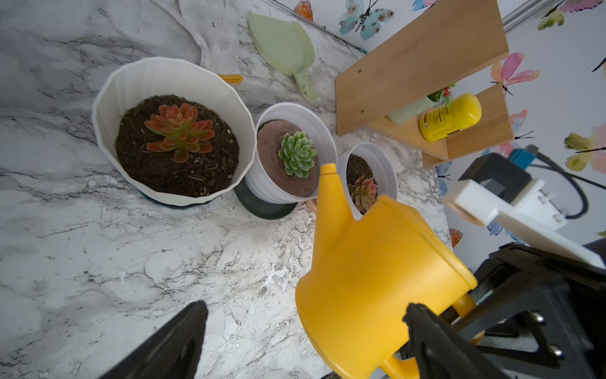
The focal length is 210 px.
**Question:** distance camera the point at (344, 361)
(Unit: millimetres) Leave out the unit.
**Answer:** 157

**Question:** Give the depth of the point at (348, 240) relative to the camera. (Unit: millimetres) Leave out the unit.
**Answer:** 179

**Question:** Find which of the point at (145, 115) and the point at (441, 216) lies farther from the camera.
**Answer:** point at (441, 216)

**Question:** how far is it the point at (242, 155) to the point at (348, 240)
(Unit: millimetres) Leave out the unit.
**Answer:** 174

**Question:** Depth estimate for the point at (535, 210), please. (Unit: millimetres) Leave out the unit.
**Answer:** 149

